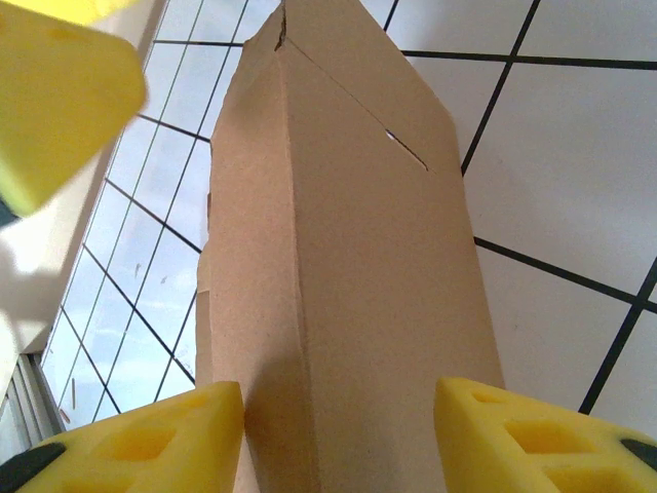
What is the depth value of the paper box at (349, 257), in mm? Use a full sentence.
Measured from the camera, the paper box at (349, 257) is 107 millimetres away.
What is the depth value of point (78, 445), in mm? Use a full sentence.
Measured from the camera, point (78, 445) is 64 millimetres away.
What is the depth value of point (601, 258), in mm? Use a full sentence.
Measured from the camera, point (601, 258) is 179 millimetres away.
